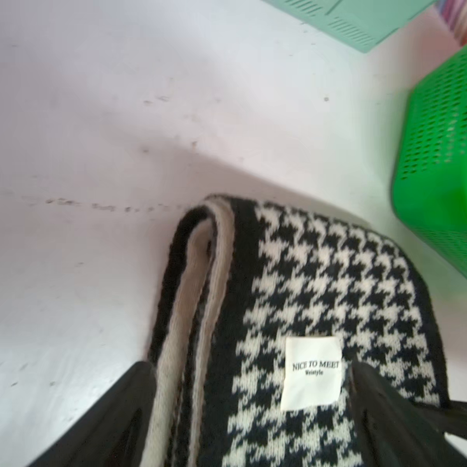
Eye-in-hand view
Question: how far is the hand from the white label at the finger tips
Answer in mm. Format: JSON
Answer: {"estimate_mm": 120}

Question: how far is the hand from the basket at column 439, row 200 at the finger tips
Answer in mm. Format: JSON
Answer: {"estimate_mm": 258}

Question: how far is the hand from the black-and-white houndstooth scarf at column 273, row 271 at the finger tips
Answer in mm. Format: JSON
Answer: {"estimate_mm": 92}

